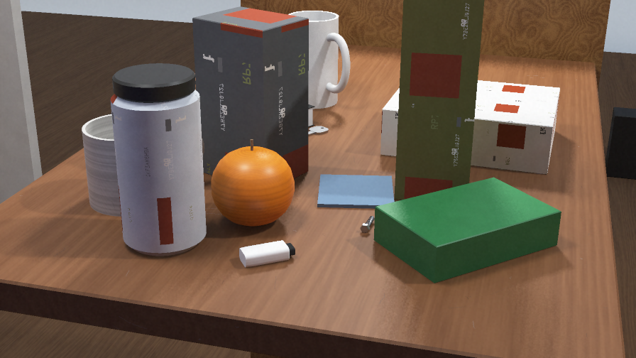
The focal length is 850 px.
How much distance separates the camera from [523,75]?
4.076 feet

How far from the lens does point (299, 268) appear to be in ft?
2.309

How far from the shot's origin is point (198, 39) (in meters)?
0.835

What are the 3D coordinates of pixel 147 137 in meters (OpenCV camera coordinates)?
(-0.135, -0.033, 0.675)

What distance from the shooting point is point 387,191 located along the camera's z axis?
2.765 feet

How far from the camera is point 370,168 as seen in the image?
0.907 meters

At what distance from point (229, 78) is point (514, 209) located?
0.299 metres

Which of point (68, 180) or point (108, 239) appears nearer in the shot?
point (108, 239)

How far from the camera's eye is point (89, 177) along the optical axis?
798mm

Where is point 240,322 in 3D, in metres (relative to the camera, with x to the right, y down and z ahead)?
(-0.058, 0.107, 0.635)

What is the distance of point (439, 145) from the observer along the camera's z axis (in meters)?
0.803

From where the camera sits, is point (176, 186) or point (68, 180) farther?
point (68, 180)

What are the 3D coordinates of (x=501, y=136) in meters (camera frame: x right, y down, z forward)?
(0.193, -0.044, 0.894)

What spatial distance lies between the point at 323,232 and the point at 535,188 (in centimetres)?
23.9

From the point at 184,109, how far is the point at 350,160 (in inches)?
11.40

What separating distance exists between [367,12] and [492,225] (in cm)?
74.3

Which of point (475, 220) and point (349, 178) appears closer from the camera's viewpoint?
point (475, 220)

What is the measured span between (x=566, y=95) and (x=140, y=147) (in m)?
0.680

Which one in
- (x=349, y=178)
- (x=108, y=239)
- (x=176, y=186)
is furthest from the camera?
(x=349, y=178)

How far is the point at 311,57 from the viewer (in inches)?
42.00

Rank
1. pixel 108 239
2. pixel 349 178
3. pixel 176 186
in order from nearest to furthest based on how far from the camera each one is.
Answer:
pixel 176 186 < pixel 108 239 < pixel 349 178

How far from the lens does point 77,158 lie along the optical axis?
3.042ft

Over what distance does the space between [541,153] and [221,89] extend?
0.337 m
